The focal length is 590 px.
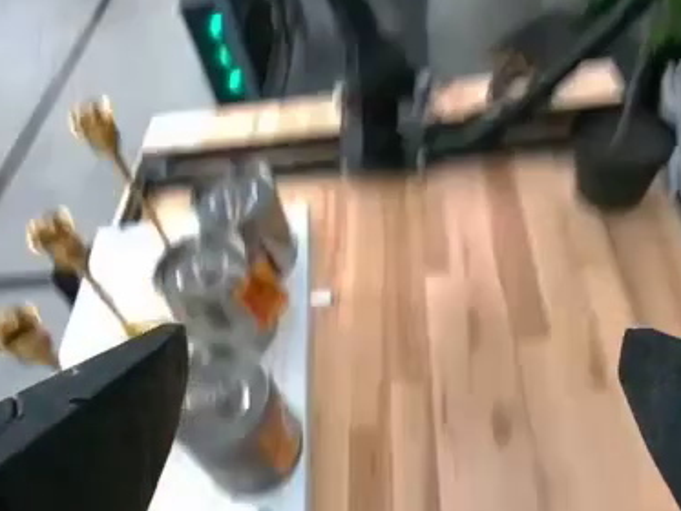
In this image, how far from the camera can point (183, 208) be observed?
87.9cm

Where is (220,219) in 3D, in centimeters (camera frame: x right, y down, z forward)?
(-10.0, -2.9, 49.3)

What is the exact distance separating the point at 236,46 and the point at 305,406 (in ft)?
6.606

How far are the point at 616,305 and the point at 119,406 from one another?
665 millimetres

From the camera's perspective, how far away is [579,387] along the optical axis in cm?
59.8

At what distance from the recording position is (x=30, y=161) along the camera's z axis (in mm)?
2628

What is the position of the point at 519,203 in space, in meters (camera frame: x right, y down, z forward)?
(0.236, -0.068, 0.777)

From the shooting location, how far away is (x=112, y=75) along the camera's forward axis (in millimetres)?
2990

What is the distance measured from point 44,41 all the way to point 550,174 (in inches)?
135.17

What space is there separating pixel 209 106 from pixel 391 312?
7.114 ft

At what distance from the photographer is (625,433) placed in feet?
1.840

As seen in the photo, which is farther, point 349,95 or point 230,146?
point 230,146

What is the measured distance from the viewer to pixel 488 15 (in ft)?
8.646

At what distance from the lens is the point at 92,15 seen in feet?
11.482

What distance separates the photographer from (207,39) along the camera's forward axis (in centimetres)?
223.1

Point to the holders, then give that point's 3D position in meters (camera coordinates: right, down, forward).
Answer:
(210,283), at (-0.098, 0.022, 0.449)

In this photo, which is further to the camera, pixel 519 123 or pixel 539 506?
pixel 519 123

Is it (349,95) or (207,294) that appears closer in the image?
(207,294)
